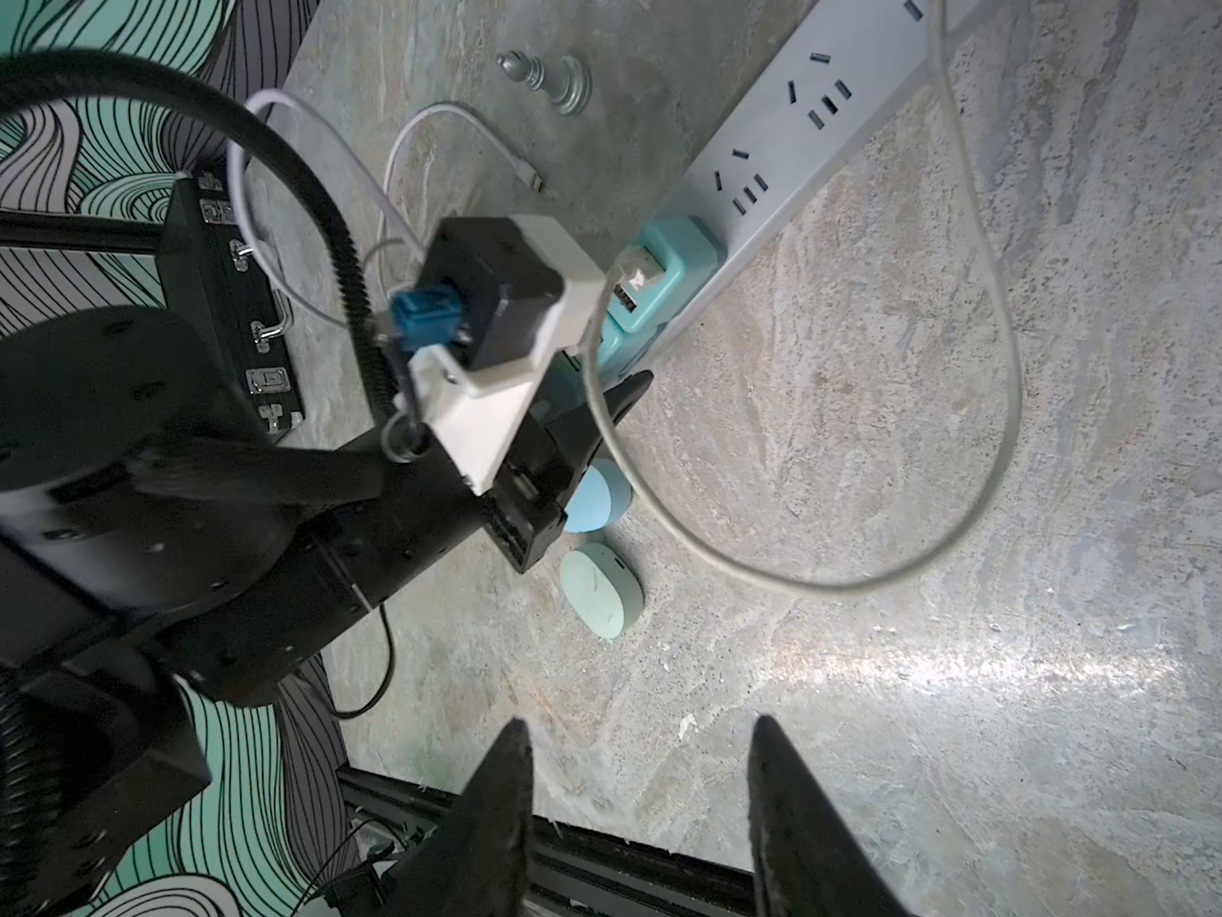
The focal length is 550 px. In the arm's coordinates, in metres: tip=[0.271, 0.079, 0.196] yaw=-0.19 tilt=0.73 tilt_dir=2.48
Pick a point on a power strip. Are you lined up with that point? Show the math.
Power strip: at (839, 78)
Going straight down, the gripper lands at: (906, 497)
Gap right in the picture ≈ -0.028 m
Gap up in the picture ≈ 0.157 m
Picture right, in the arm's axes = (cos(yaw), sin(yaw)) = (cos(-0.19), sin(-0.19)) = (0.982, -0.189)
Picture up, in the arm's axes = (-sin(yaw), cos(yaw)) = (0.189, 0.982)
Move = gap right × picture right + gap up × picture up = -0.028 × (0.982, -0.189) + 0.157 × (0.189, 0.982) = (0.002, 0.159) m
Target = tip + move = (0.271, 0.079) + (0.002, 0.159) = (0.273, 0.238) m
Distance to move = √(0.002² + 0.159²) = 0.159 m
Lined up (within 0.02 m)? 0.159 ≥ 0.02, so no
